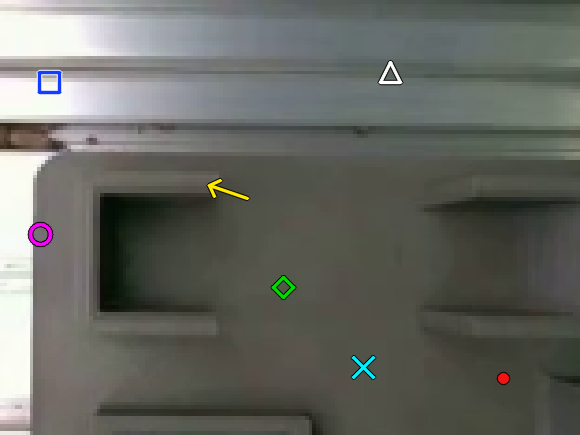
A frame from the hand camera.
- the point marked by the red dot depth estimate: 258 millimeters.
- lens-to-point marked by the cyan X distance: 251 millimeters.
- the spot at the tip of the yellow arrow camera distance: 207 millimeters.
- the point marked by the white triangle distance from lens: 263 millimeters.
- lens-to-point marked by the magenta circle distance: 237 millimeters.
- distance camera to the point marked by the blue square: 246 millimeters.
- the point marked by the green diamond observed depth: 248 millimeters.
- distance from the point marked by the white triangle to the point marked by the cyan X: 85 millimeters.
